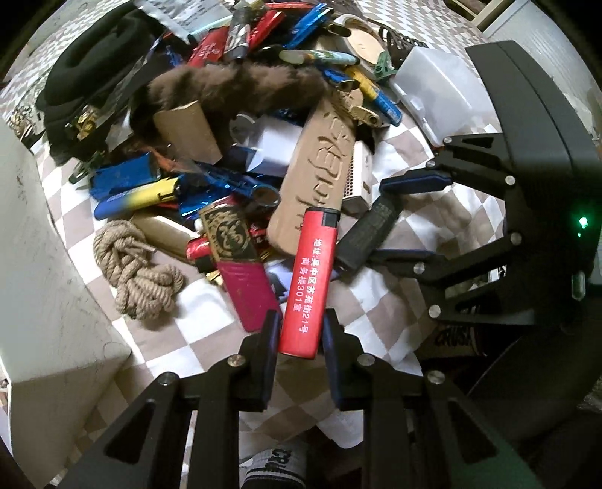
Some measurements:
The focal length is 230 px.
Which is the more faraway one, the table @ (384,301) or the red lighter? The table
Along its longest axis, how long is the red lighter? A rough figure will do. Around 7 cm
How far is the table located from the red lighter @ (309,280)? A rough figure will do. Around 5 cm
